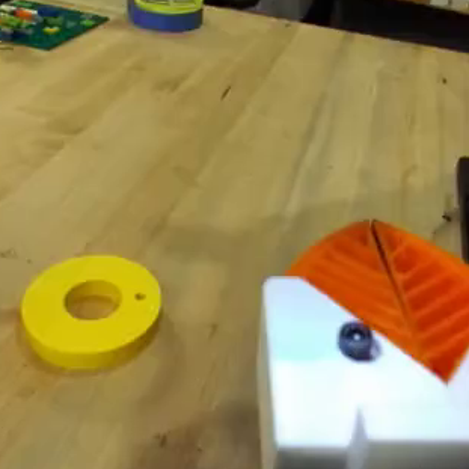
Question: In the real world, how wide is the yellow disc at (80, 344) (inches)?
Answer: 3.4

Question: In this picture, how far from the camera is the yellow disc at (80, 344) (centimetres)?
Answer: 32.8

